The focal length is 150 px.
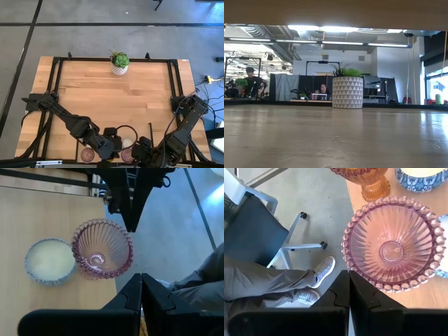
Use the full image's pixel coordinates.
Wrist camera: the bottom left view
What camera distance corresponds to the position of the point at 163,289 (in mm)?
74

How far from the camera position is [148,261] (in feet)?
4.465

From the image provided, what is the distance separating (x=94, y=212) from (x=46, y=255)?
11.8 cm

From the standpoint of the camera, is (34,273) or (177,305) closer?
(177,305)

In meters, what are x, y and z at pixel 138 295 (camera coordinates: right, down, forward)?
(0.013, 0.020, 0.069)

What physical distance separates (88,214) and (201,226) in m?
1.933

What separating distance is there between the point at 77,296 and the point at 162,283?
3.587ft

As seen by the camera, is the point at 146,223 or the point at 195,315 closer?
the point at 195,315

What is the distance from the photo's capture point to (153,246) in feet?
4.727

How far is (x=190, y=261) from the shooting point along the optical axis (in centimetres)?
151.0

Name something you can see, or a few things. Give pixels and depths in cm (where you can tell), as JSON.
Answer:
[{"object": "pink glass holder", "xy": [101, 248]}, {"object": "cream-white holder", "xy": [49, 261], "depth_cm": 21.0}]

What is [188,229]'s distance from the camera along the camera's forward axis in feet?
5.554

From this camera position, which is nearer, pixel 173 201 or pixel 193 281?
pixel 193 281

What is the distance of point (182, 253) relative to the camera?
4.985ft

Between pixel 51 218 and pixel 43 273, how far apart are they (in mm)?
97

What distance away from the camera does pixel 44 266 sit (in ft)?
0.671

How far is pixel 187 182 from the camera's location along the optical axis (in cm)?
208.0

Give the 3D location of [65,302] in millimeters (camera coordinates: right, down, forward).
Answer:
(-63, 70, 215)
